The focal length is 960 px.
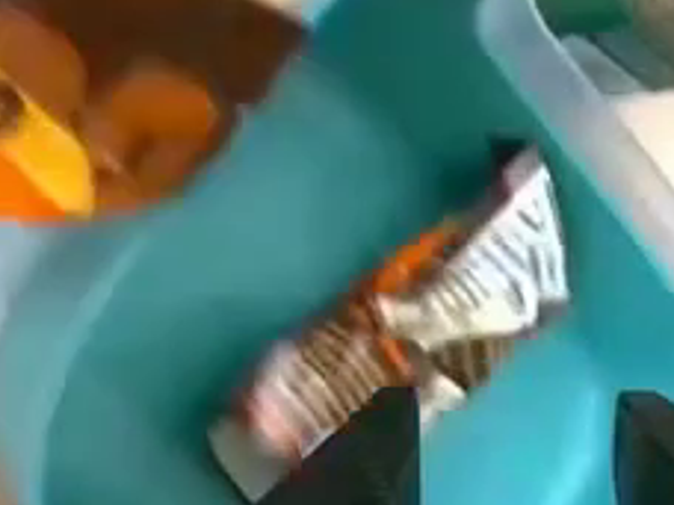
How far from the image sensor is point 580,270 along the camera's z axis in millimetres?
269

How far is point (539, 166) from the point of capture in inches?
9.01

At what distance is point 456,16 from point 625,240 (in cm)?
7.9

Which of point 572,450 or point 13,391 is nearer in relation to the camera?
point 13,391

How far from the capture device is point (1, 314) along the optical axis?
19.7cm

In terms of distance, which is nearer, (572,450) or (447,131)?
(447,131)

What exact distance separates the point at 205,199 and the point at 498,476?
0.423 ft

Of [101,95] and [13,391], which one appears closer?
[101,95]

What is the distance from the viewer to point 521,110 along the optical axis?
0.743ft

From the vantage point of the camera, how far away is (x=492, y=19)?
0.686ft

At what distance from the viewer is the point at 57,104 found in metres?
0.11

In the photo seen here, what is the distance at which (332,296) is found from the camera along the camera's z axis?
0.798 ft

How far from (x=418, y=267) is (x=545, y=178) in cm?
3.8

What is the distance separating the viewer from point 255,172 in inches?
9.09

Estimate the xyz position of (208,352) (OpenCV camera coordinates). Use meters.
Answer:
(-0.030, 0.024, 0.227)

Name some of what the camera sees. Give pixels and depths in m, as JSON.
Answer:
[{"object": "brown-and-silver packet", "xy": [403, 326], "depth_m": 0.222}]

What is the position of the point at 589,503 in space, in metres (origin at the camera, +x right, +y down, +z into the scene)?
(0.082, 0.081, 0.301)

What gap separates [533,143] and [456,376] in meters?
0.06
